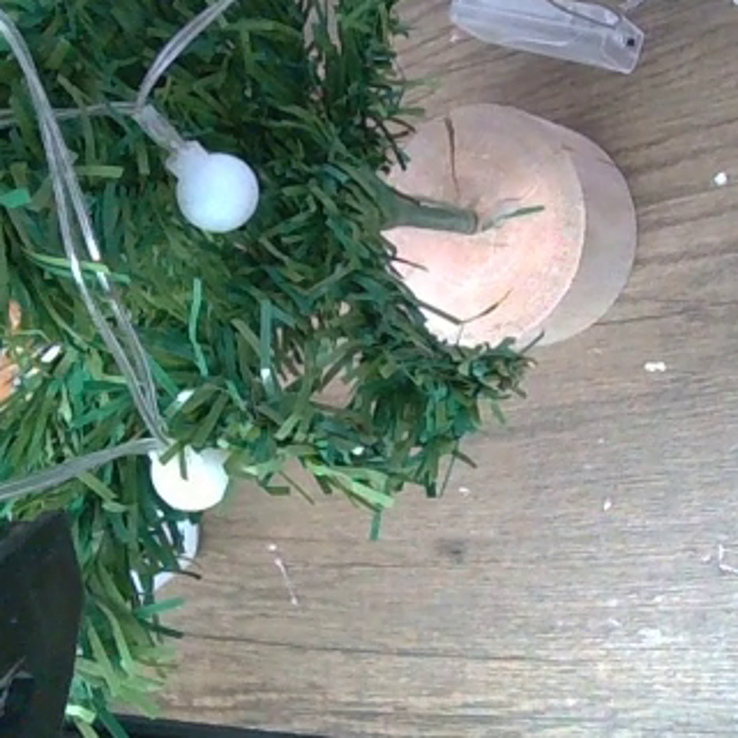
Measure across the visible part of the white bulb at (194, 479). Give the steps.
Physical size ≈ 1.4 cm
Endpoints: (153, 479), (227, 479)
Apparent size = 227 − 153 = 74 px
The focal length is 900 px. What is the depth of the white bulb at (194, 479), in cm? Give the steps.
Depth = focal length × physical size ÷ apparent size = 900 × 1.4 ÷ 74 = 17.0 cm
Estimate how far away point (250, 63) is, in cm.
21.3
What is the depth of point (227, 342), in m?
0.170
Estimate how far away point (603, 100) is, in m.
0.378
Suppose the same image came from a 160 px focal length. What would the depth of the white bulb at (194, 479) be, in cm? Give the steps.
Depth = focal length × physical size ÷ apparent size = 160 × 1.4 ÷ 74 = 3.0 cm
